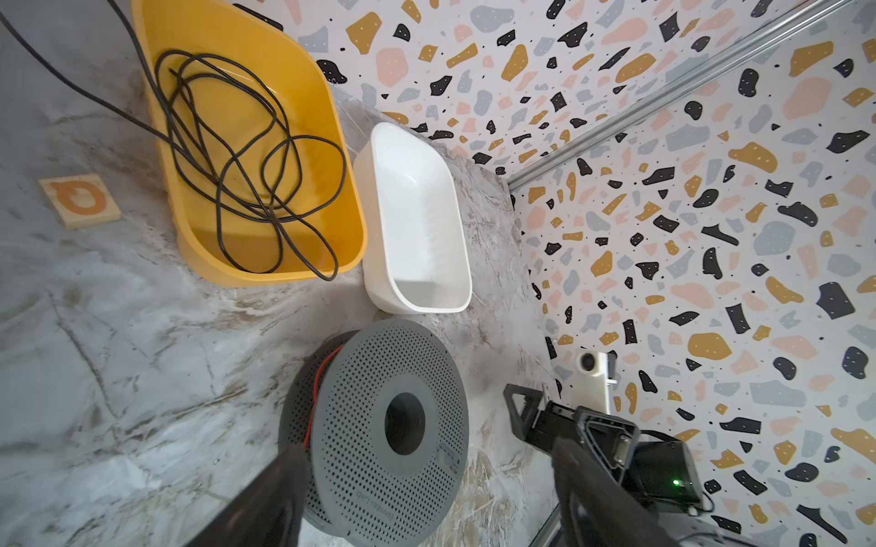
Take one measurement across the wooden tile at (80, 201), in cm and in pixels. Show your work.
Actual size ~ 3.5 cm
Endpoints: (76, 175), (85, 226)
Size in pixels = sqrt((85 - 76)**2 + (226 - 175)**2) = 52 px
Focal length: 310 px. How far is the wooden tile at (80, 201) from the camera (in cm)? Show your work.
Depth = focal length * actual size / size in pixels = 310 * 3.5 / 52 = 20.9 cm
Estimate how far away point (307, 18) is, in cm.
37.9
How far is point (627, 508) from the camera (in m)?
0.069
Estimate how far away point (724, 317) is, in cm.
62.2
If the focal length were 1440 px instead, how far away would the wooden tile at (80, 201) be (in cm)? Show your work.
Depth = focal length * actual size / size in pixels = 1440 * 3.5 / 52 = 96.9 cm
